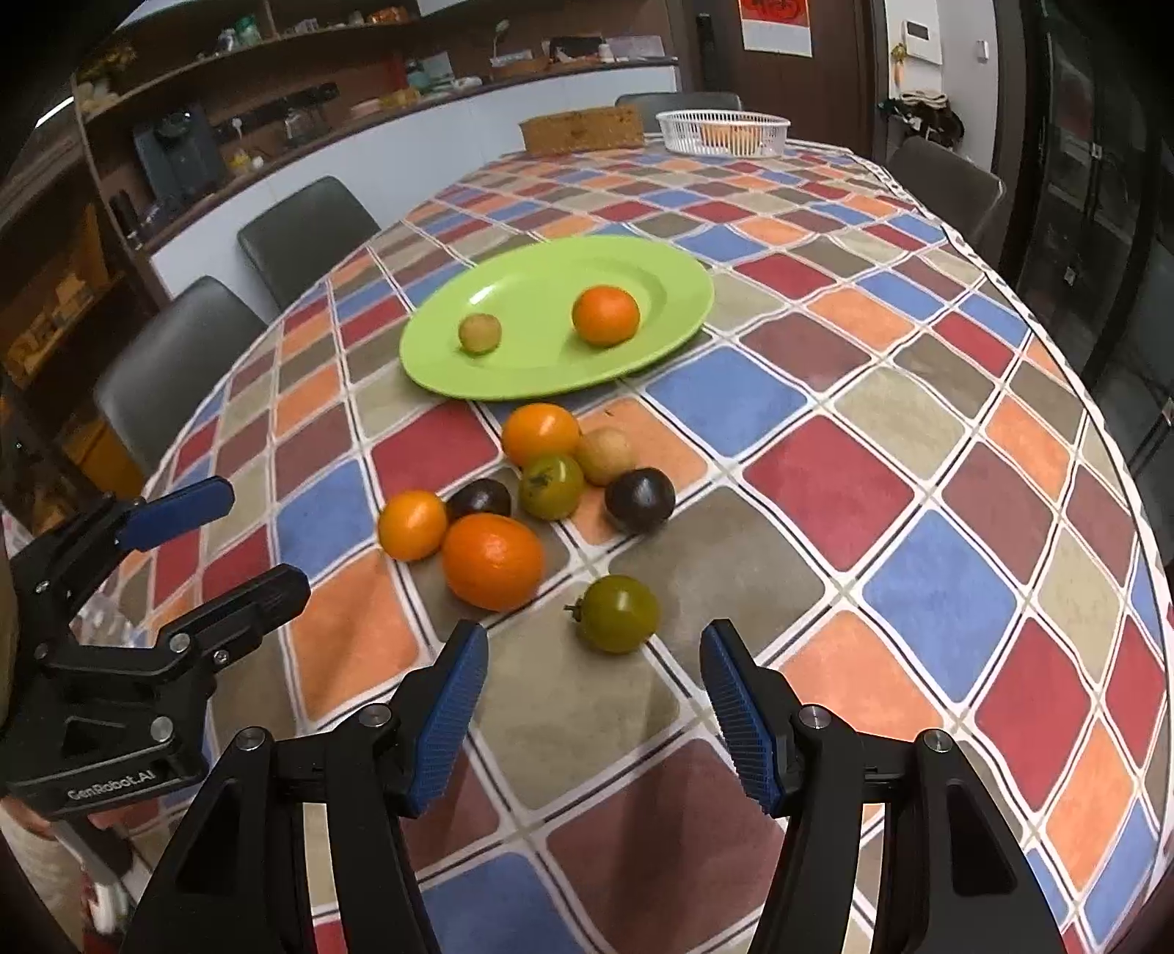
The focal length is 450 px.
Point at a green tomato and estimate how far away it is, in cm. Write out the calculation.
Position in the image: (617, 614)
Opposite edges: (588, 641), (646, 586)
Span in pixels = sqrt((646 - 588)^2 + (641 - 586)^2) = 80 px
True span: about 2.8 cm
Distance from the camera = focal length * true span / span in pixels = 450 * 2.8 / 80 = 15.8 cm
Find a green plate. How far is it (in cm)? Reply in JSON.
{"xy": [532, 286], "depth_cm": 33.1}
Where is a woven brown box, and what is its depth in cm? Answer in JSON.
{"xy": [609, 127], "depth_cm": 69.1}
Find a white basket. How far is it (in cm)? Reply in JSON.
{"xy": [739, 133], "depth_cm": 56.1}
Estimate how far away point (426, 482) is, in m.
0.229
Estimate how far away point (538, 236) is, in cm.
41.5
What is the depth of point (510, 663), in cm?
16.6
